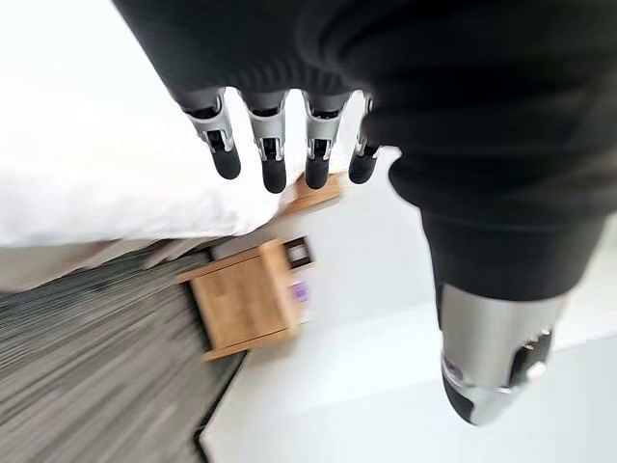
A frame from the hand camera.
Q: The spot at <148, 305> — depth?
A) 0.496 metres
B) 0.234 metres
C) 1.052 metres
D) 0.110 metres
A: C
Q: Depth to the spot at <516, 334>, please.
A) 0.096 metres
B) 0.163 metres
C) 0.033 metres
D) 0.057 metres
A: A
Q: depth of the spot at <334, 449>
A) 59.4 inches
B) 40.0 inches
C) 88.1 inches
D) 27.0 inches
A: B
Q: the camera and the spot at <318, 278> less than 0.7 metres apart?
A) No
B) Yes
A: A
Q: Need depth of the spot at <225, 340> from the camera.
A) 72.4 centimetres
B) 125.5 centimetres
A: B
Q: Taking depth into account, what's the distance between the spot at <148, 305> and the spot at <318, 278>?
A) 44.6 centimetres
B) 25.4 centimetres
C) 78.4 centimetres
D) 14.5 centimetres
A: C
